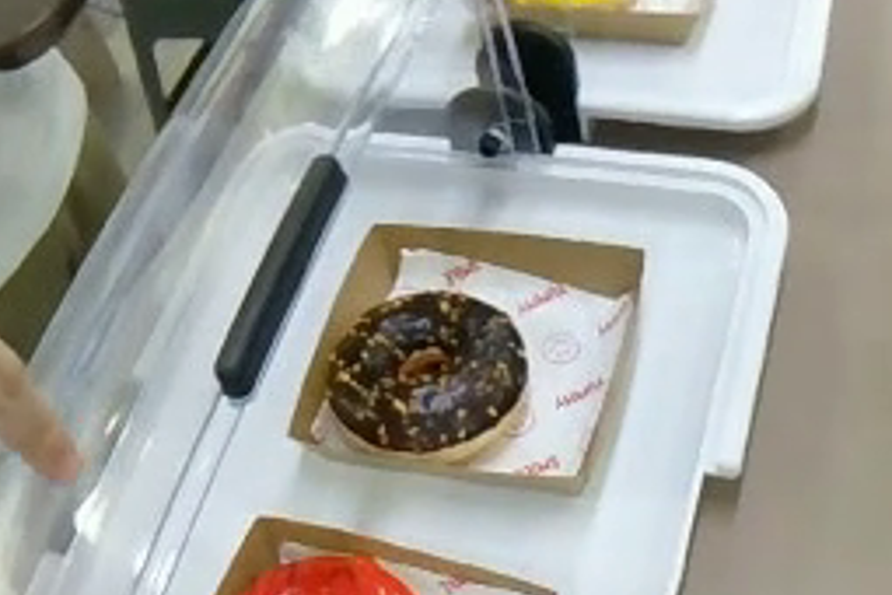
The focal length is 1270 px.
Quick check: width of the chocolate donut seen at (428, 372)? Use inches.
3.5 in

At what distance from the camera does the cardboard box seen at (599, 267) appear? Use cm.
60.7 cm

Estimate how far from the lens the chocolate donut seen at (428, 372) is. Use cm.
57.2 cm

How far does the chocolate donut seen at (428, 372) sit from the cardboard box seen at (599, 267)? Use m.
0.101 m

